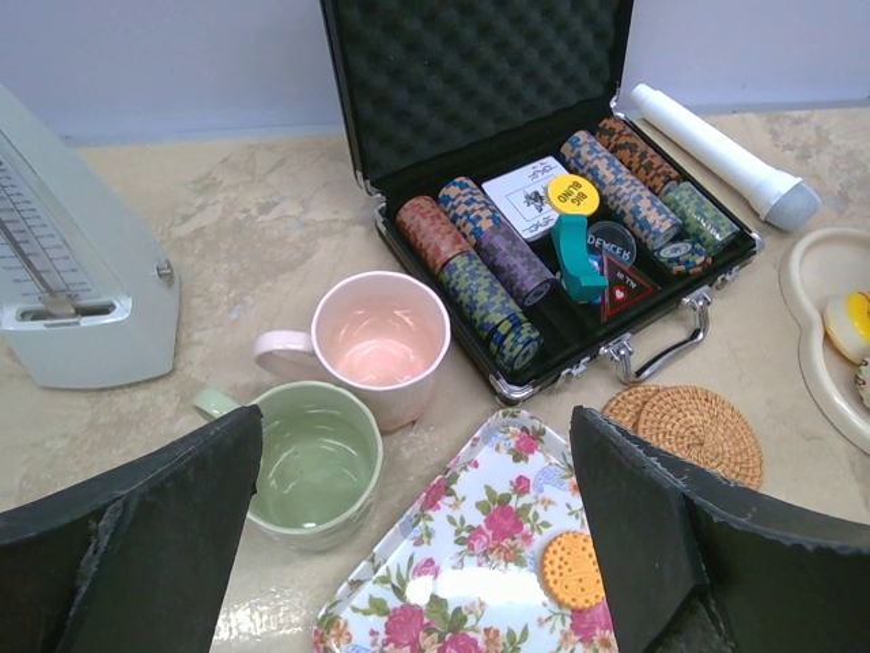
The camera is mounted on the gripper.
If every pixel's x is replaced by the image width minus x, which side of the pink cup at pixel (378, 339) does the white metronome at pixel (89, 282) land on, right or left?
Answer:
Right
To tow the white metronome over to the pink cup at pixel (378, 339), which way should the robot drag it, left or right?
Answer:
Right
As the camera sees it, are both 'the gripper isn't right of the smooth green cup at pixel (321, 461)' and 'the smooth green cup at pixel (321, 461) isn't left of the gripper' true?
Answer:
No
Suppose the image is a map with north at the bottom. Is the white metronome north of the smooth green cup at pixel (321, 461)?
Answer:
No
